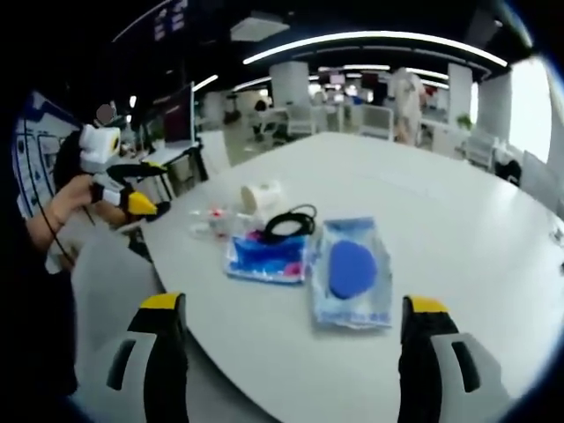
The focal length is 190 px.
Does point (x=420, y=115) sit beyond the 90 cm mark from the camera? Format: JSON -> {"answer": true}
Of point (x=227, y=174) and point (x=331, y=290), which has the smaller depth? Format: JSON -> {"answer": "point (x=331, y=290)"}
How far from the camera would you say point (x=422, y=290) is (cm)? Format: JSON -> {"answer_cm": 22.2}
